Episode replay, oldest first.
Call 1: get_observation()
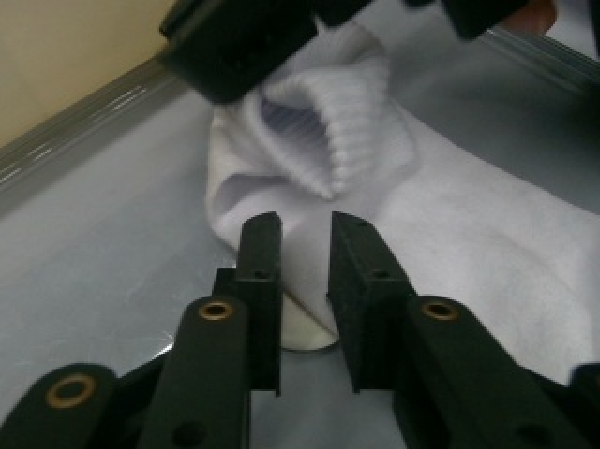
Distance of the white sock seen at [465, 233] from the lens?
approx. 119 mm
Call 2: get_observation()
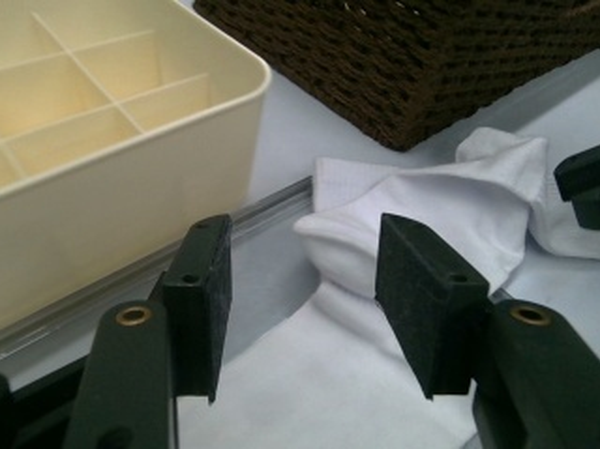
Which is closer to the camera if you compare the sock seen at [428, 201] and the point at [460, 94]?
the sock seen at [428, 201]
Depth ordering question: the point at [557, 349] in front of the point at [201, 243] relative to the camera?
yes
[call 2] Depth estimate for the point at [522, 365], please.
approx. 61 mm
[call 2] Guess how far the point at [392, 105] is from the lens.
approx. 268 mm
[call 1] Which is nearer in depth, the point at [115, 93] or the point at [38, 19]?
the point at [38, 19]
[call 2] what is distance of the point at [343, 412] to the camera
approx. 169 mm
